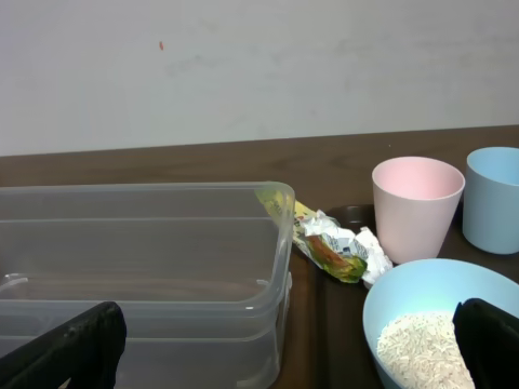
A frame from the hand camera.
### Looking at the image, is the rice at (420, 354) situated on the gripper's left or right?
Right.

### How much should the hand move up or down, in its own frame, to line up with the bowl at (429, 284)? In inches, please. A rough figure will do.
Down by 4 inches.

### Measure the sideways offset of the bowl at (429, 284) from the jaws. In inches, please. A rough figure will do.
Right by 4 inches.

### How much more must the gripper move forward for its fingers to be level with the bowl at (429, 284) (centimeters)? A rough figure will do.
14 centimeters.

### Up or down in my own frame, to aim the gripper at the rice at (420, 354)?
Down.

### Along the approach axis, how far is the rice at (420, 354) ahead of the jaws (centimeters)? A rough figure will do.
10 centimeters.

